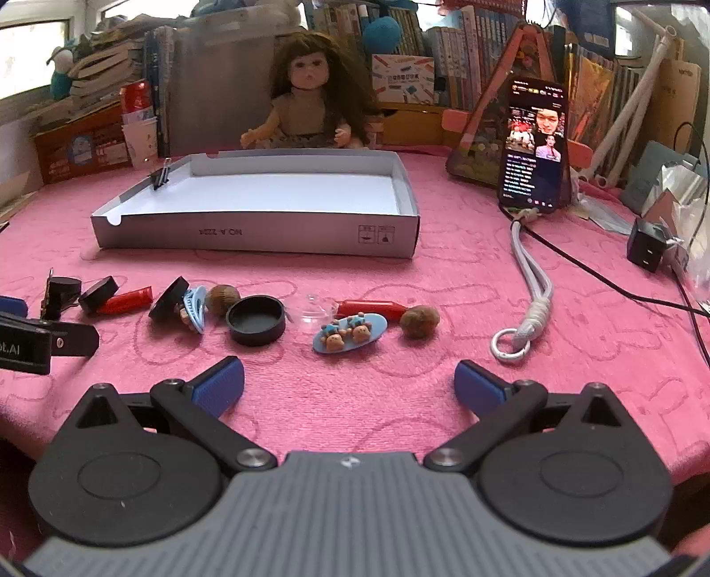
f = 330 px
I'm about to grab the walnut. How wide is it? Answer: 2.3 cm
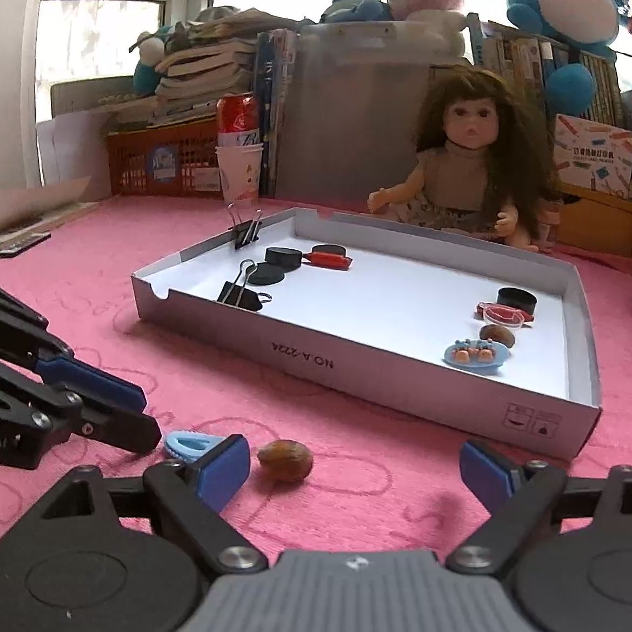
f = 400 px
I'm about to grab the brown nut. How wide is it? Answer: 2.3 cm
